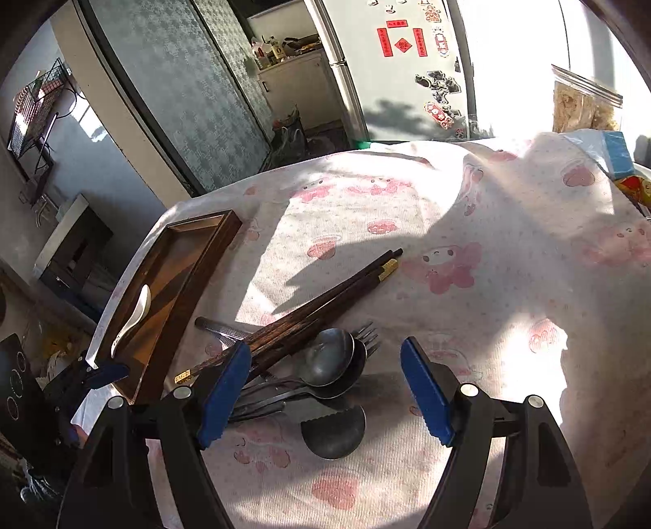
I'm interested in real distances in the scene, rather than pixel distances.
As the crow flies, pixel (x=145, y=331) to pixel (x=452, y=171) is 425 millimetres.
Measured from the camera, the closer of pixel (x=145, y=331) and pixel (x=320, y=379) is pixel (x=320, y=379).
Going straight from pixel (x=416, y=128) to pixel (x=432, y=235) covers 671 millimetres.
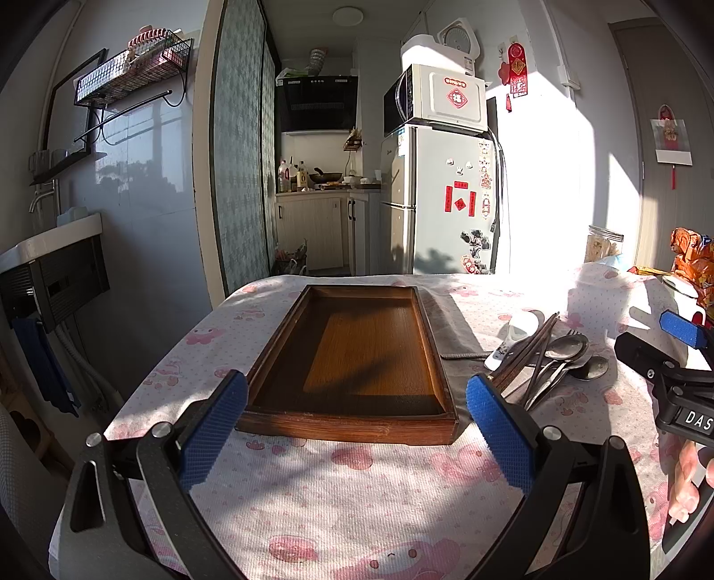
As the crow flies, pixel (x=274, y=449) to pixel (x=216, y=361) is 150 millimetres.
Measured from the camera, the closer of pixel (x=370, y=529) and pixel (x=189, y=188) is pixel (x=370, y=529).
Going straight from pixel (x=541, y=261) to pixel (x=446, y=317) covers 782 millimetres.
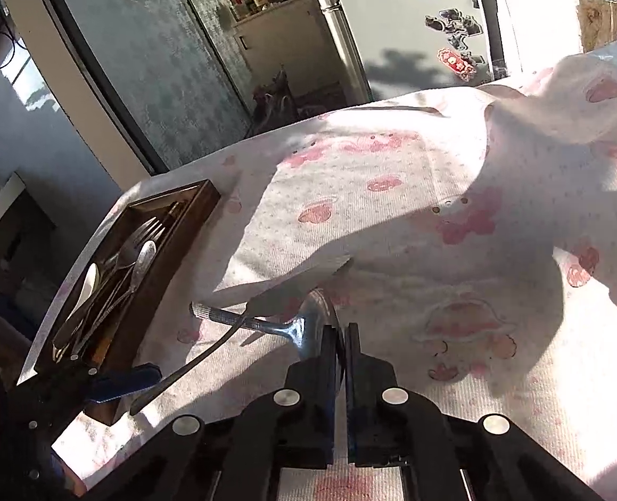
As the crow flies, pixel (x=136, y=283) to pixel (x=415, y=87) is 796 millimetres.
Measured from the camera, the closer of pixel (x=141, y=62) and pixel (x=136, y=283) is pixel (x=136, y=283).
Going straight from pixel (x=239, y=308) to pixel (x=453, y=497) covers 209 millimetres.
